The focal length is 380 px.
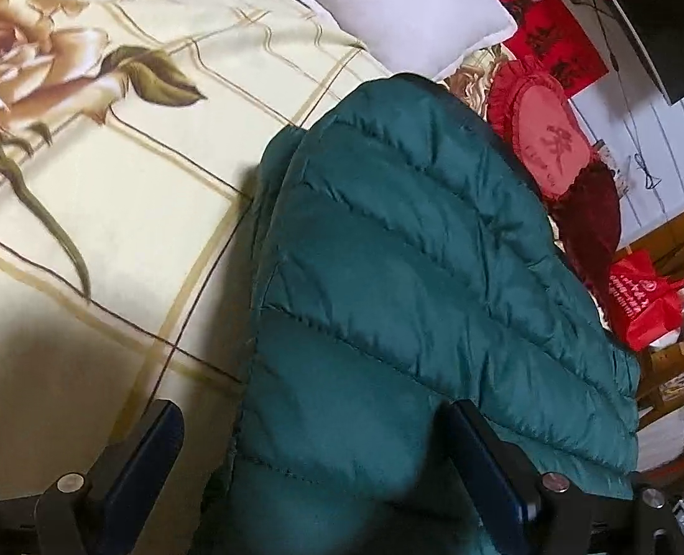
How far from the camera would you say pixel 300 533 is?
76 millimetres

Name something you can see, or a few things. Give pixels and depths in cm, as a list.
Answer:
- teal quilted jacket (395, 331): 11.3 cm
- red bag (641, 297): 107.0 cm
- bed (53, 269): 11.8 cm

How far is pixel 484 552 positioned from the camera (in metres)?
0.09

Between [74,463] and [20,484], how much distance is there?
2.3 centimetres

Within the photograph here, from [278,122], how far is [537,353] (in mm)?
224

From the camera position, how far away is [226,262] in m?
0.18

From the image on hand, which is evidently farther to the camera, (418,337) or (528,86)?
(528,86)

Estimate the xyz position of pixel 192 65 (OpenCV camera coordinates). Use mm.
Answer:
(-101, -150, 223)

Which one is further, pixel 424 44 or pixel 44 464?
pixel 424 44

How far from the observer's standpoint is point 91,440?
102mm

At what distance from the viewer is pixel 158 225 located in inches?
6.30

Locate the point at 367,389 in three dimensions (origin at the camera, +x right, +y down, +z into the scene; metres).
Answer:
(0.007, 0.031, 0.103)

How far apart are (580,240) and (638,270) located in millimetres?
483

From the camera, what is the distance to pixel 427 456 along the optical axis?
0.331 feet

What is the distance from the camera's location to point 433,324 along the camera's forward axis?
121mm

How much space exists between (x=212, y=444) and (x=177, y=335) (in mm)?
46

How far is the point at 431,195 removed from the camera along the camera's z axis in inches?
5.76

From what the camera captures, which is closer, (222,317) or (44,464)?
(44,464)
